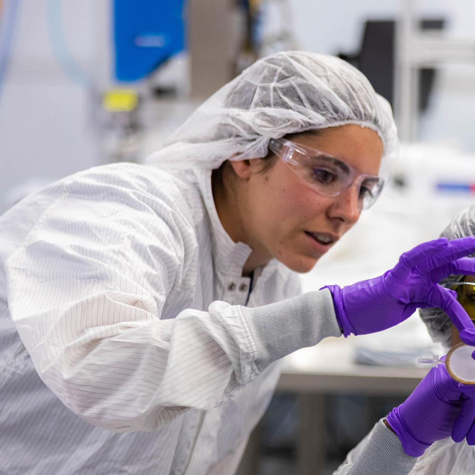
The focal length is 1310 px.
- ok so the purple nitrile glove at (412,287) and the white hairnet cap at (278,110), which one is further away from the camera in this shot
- The farther one is the white hairnet cap.
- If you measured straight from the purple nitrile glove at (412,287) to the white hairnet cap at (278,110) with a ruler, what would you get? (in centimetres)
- Looks like 34.2 centimetres.
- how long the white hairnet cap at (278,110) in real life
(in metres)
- I'd guess 0.280 metres.
